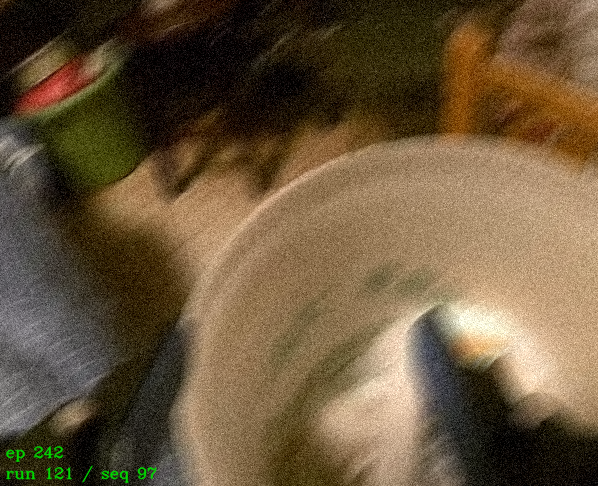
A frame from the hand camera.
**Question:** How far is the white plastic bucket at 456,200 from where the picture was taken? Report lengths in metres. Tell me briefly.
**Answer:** About 0.272 meters.

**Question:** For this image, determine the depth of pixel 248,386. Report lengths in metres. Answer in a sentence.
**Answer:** It's roughly 0.259 meters from the lens.

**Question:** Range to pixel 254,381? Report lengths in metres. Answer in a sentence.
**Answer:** The depth is 0.269 meters.

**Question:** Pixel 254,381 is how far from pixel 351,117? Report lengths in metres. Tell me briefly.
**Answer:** Approximately 1.077 meters.

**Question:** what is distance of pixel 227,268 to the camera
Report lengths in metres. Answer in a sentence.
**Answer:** It's 0.219 meters away.

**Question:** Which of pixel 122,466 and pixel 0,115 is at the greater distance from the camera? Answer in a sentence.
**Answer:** It would be pixel 0,115.

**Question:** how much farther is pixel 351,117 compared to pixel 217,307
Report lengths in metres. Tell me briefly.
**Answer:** Just about 1.023 meters.

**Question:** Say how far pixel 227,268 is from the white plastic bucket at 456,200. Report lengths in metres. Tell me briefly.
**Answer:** Looks like 0.148 meters.

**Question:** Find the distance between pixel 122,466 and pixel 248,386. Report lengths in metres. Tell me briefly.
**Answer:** Looks like 0.194 meters.

